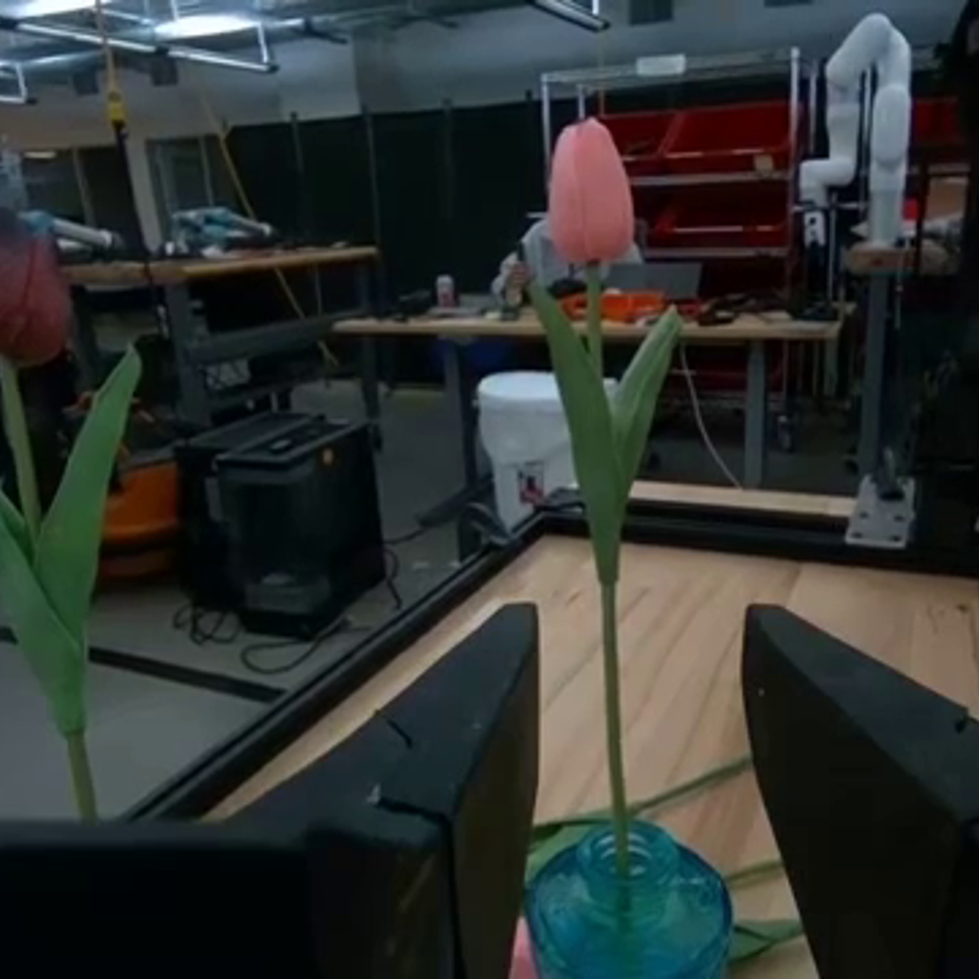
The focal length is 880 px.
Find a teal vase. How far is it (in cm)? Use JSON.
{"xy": [643, 928], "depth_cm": 29.2}
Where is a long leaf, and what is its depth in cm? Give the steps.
Position in the image: (69, 539)
Opposite edges: (56, 612), (104, 383)
Apparent span = √((104 − 56)² + (612 − 383)²) = 234 px
Actual span ≈ 6.7 cm
Distance from the camera = focal length × actual span ÷ apparent span = 880 × 6.7 ÷ 234 = 25.2 cm
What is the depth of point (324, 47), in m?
5.047
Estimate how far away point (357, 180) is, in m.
4.164
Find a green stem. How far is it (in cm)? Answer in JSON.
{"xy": [74, 738], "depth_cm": 24.3}
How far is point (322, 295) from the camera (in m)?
3.804
